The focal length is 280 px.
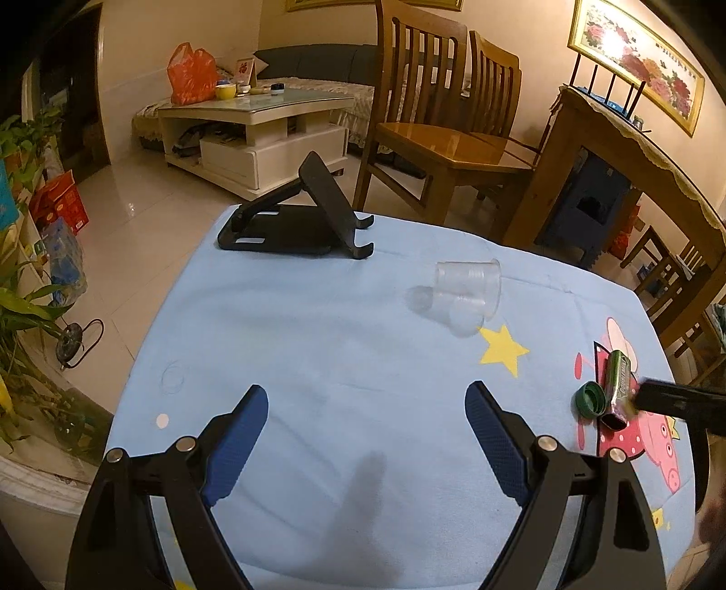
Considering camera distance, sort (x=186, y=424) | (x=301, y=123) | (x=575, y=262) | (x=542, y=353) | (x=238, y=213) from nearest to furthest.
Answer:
1. (x=186, y=424)
2. (x=542, y=353)
3. (x=238, y=213)
4. (x=301, y=123)
5. (x=575, y=262)

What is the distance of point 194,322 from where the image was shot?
17.7cm

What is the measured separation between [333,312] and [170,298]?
13.7cm

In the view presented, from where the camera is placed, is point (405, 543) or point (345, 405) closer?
point (405, 543)

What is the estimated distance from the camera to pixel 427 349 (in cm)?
19.1

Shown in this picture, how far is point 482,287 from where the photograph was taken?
0.728 ft

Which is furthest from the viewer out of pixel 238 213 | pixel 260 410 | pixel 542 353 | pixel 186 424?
pixel 238 213

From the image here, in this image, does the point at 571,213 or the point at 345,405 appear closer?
the point at 345,405

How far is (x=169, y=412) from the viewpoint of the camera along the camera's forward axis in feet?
0.44

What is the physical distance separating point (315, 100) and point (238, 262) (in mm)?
1080

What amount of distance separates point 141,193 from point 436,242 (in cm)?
176.4

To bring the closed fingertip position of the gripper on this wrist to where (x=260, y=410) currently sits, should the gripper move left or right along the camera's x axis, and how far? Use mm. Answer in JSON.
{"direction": "left", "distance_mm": 42}

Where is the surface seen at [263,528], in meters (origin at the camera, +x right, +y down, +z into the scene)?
(-0.052, 0.111, 0.105)

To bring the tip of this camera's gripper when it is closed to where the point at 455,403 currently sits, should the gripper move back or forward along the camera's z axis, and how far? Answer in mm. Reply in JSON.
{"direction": "forward", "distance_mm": 36}

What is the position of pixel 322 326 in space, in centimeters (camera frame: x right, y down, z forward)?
(-2.9, 0.9, 19.1)

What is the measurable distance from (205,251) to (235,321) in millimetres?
95

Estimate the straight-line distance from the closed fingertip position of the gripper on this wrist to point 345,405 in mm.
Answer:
35

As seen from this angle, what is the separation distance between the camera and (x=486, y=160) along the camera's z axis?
0.64 m

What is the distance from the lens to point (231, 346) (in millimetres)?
170

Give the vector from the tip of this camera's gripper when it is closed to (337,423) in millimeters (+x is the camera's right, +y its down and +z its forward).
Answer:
(-16, 28, 19)

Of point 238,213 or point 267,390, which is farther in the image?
point 238,213

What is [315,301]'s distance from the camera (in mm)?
204

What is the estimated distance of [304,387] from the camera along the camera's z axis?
0.16 meters

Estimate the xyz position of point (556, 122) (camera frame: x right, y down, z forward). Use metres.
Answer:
(0.504, -0.501, 0.467)

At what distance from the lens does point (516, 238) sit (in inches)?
30.34

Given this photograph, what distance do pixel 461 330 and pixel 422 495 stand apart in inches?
4.93

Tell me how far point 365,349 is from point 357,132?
1588 mm
